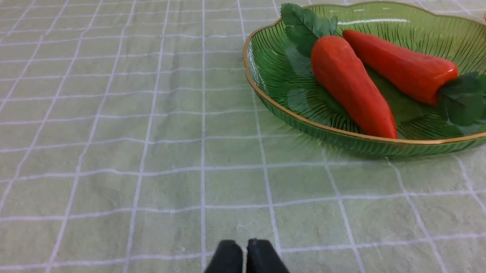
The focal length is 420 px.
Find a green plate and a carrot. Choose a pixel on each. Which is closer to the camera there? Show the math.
Green plate: at (452, 37), depth ≈ 42.4 cm
Carrot: at (340, 74), depth ≈ 37.0 cm
Depths: 37.0 < 42.4
Closer: carrot
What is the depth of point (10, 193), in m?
0.31
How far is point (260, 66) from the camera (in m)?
0.40
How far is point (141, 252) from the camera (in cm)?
26.8
